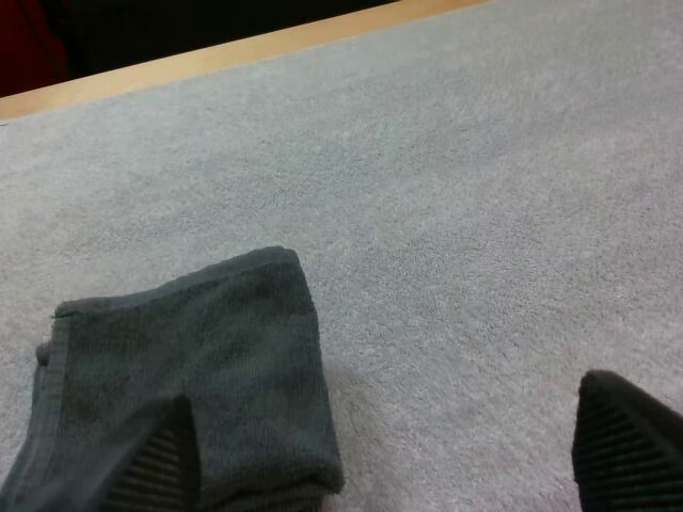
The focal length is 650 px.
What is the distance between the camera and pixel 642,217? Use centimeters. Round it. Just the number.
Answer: 45
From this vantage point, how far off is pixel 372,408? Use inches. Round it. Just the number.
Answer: 15
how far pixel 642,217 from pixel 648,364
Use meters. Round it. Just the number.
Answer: 0.12
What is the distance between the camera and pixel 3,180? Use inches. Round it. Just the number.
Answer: 22
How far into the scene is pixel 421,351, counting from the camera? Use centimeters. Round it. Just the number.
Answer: 39
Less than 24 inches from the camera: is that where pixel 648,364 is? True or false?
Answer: True
